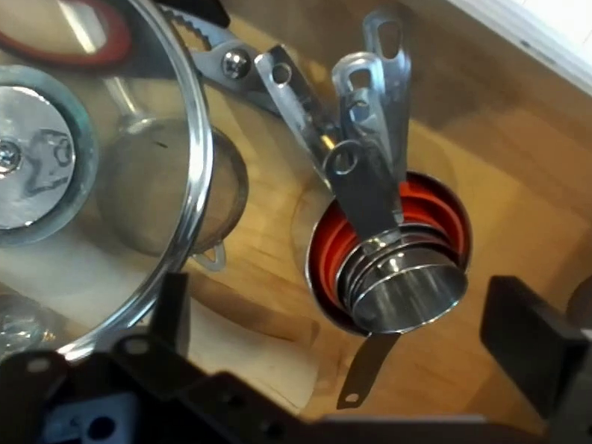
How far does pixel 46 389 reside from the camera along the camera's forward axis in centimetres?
9.4

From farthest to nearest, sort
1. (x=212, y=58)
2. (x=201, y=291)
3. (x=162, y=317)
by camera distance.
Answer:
(x=201, y=291), (x=212, y=58), (x=162, y=317)

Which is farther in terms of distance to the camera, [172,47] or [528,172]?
[528,172]

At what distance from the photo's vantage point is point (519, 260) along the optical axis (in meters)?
0.338

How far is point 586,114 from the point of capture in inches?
9.71

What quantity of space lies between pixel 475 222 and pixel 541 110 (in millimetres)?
69

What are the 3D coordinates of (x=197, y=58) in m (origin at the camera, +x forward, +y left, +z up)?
(0.254, 0.046, 0.077)

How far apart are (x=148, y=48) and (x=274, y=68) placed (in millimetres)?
53

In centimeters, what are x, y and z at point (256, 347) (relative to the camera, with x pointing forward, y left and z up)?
(28.6, 2.1, -6.6)

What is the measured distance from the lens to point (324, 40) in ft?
0.871

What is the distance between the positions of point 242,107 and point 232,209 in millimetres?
53

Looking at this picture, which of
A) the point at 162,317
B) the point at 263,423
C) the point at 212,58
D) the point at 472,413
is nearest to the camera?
the point at 263,423

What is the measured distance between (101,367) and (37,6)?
0.597 ft

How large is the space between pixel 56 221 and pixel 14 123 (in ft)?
0.141

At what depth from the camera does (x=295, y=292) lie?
314 millimetres

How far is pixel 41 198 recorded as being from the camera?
0.214 meters

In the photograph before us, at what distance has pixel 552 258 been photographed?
1.125ft

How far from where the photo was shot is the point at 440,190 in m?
0.266

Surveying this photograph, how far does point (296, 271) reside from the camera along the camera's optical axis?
30.9 centimetres

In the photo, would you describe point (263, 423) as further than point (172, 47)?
No

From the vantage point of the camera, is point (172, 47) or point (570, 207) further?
point (570, 207)

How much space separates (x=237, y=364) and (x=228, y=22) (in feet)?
0.550

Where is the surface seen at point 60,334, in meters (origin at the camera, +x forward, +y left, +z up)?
(0.249, 0.112, -0.054)
